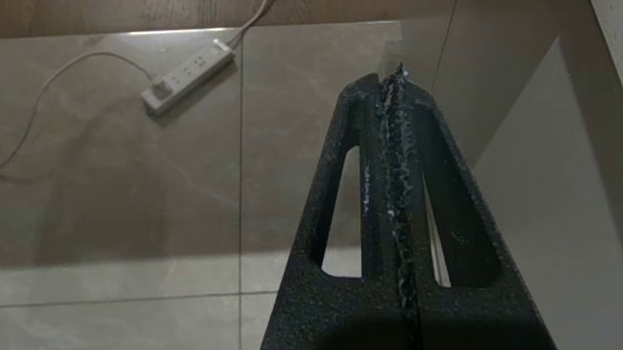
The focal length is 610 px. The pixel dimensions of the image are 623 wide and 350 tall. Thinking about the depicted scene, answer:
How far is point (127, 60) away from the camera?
1342 mm

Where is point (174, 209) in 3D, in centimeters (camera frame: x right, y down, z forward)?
(-25.9, 6.4, 118.7)

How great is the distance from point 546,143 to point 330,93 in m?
0.802

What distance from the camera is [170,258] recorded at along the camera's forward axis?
114.6cm

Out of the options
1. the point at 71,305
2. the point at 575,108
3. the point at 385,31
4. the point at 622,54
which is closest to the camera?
the point at 622,54

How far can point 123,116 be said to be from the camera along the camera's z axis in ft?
4.195

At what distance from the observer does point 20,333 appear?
109.2 cm

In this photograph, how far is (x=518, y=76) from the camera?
1.865 ft

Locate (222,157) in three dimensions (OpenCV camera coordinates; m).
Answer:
(-0.176, -0.037, 1.232)

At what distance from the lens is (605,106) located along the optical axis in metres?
0.410

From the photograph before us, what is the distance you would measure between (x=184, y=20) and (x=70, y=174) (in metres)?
0.431

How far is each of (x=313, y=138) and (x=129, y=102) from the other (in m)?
0.395

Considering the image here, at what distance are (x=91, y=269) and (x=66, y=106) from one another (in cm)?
36.6

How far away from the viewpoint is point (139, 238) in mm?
1164

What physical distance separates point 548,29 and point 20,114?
1123 mm

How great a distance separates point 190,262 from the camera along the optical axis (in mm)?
1142

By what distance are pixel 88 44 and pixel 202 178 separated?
17.13 inches

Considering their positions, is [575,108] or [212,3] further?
[212,3]

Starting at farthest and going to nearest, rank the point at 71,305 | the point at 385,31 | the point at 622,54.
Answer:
the point at 385,31 → the point at 71,305 → the point at 622,54

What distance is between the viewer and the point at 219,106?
128.5cm

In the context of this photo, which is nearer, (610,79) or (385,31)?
(610,79)

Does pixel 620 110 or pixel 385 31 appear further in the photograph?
pixel 385 31

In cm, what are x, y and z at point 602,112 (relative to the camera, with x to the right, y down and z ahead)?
(20.0, -4.3, 41.5)
